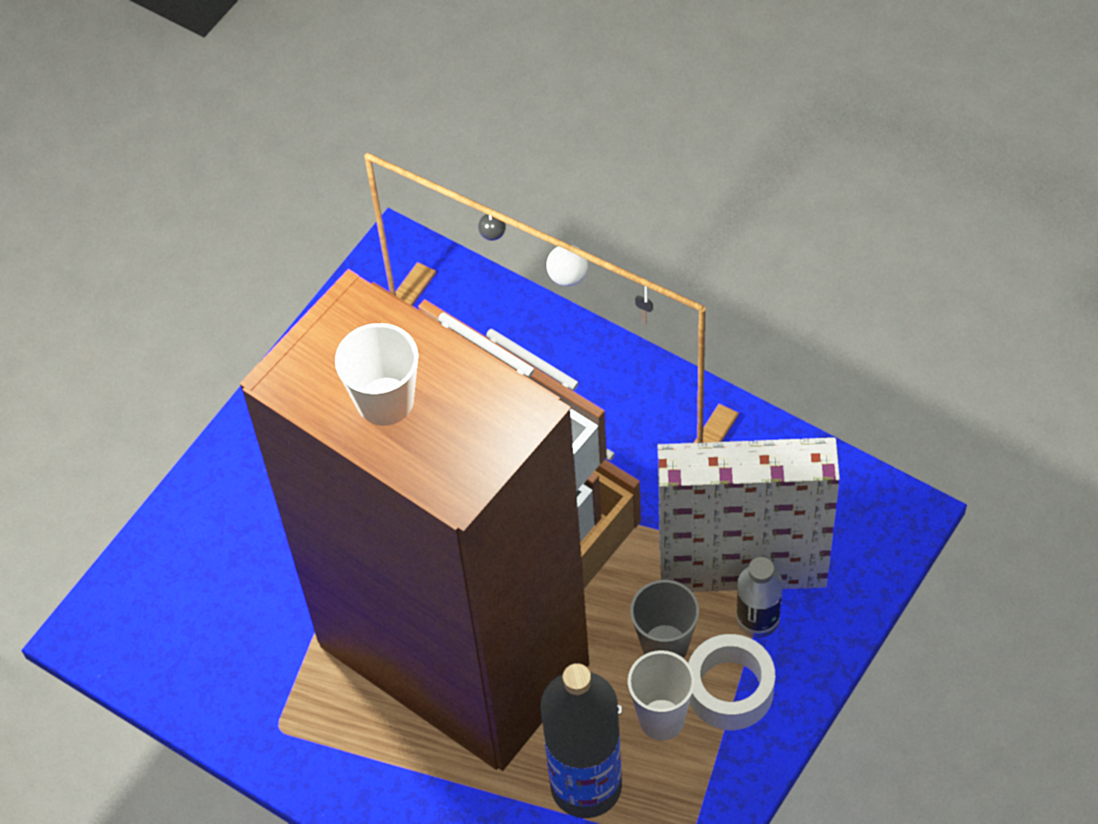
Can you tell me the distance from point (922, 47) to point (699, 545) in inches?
73.17

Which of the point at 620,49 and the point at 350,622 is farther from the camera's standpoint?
the point at 620,49

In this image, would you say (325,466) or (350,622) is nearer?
(325,466)

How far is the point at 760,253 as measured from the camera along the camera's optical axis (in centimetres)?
421.2

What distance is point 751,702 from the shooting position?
285.1cm

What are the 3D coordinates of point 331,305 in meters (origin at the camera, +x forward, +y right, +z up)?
(2.493, -0.231, 0.113)

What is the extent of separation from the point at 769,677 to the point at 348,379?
76.5cm

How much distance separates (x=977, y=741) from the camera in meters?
3.704

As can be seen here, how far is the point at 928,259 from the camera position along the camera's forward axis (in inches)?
164.87

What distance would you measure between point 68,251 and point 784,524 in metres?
1.911

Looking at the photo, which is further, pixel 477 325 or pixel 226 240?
pixel 226 240

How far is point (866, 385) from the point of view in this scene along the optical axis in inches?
159.70

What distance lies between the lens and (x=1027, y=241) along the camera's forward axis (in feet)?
13.774

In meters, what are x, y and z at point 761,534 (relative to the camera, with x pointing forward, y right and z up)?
(2.856, 0.259, -0.149)

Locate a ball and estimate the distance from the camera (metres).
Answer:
(491, 228), 2.890 metres

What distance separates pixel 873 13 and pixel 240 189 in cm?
125.4

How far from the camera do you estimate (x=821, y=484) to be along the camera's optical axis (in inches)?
108.42

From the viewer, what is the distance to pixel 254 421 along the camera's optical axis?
8.180 feet
